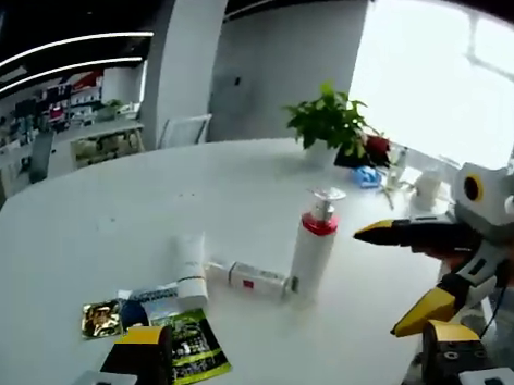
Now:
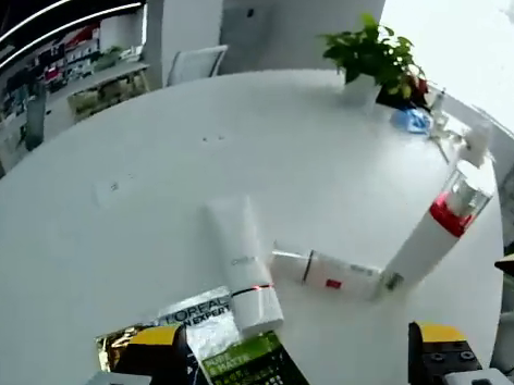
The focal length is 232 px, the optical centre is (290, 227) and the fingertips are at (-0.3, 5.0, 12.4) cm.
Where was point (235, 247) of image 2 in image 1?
[187, 257]
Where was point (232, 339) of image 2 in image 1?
[173, 311]
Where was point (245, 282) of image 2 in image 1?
[187, 274]
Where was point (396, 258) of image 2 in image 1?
[293, 265]
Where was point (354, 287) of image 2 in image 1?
[264, 287]
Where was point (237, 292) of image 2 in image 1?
[181, 279]
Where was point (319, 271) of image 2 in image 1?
[238, 275]
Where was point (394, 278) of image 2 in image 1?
[294, 281]
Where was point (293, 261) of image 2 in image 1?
[222, 270]
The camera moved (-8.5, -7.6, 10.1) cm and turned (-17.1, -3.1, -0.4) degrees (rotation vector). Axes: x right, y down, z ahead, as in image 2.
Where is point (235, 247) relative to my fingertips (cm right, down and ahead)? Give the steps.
In image 1: (187, 257)
Lens distortion: small
Without the rotation = (187, 257) rotated by (17.1, 3.1, 0.4) degrees = (201, 187)
Shift in y = 187 - 247 = -60 px
Pixels from centre = 187 - 227 = -40 px
Depth = (focal length * move down - pixels from centre * move ahead) / shift = (232 * (-7.6) - (-40) * 10.1) / (-60) = (-1763.2 - (-404)) / (-60) = -1359.2 / (-60) = 22.7 cm
Right of the camera = (x - centre x) * depth / focal length = (235 - 290) * 22.7 / 232 = -5.4 cm
Down from the camera = (y - centre y) * depth / focal length = (247 - 227) * 22.7 / 232 = 2.0 cm
Offset = (right, down, depth) - fingertips = (-5.4, 2.0, 22.7) - (-0.3, 5.0, 12.4) = (-5.1, -3.0, 10.3) cm
Between the fingers? no
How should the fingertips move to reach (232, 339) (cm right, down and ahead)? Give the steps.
In image 1: (173, 311)
Lens distortion: large, but it has little effect on this depth
Without the rotation = (173, 311) rotated by (17.1, 3.1, 0.4) degrees = (194, 237)
Shift in y = 237 - 339 = -102 px
Pixels from centre = 237 - 227 = 10 px
Depth = (focal length * move down - pixels from centre * move ahead) / shift = (232 * (-7.6) - 10 * 10.1) / (-102) = (-1763.2 - 101) / (-102) = -1864.2 / (-102) = 18.3 cm
Right of the camera ≈ -5.1 cm
Down from the camera ≈ 10.0 cm
Offset = (right, down, depth) - fingertips = (-5.1, 10.0, 18.3) - (-0.3, 5.0, 12.4) = (-4.8, 5.0, 5.9) cm
Between the fingers? no
